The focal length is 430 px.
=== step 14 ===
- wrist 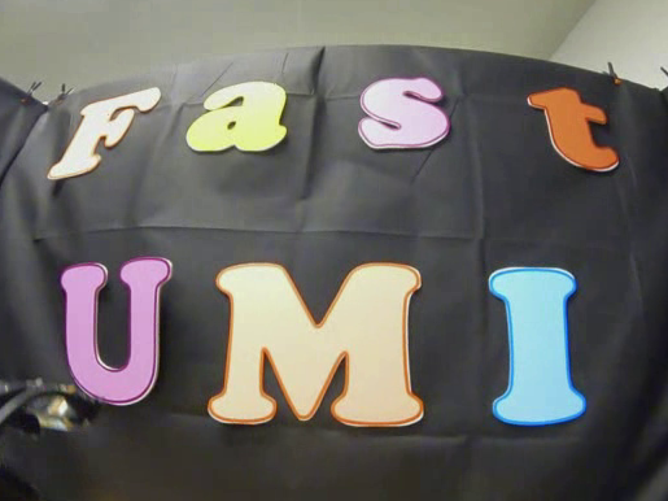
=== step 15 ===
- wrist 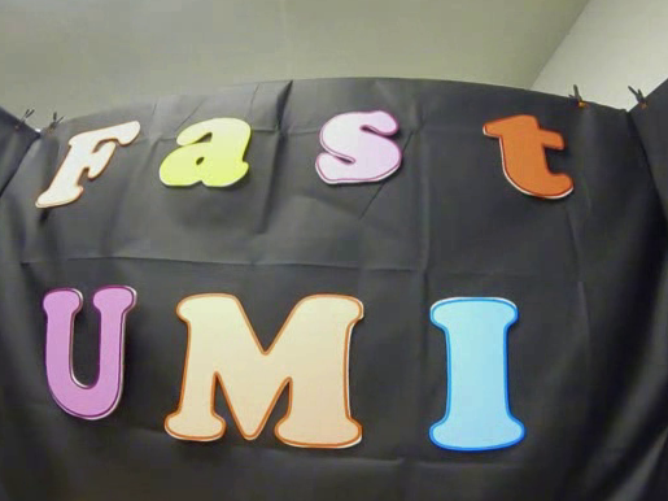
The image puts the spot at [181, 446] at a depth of 0.657 meters.
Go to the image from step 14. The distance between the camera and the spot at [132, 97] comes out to 1.019 meters.
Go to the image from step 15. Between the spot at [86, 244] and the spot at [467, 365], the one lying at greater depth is the spot at [86, 244].
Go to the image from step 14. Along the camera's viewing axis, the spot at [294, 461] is 0.610 meters out.
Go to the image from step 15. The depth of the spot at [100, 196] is 0.961 meters.
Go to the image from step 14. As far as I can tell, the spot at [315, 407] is 0.645 meters from the camera.
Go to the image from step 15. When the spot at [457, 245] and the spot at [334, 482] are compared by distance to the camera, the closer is the spot at [334, 482].
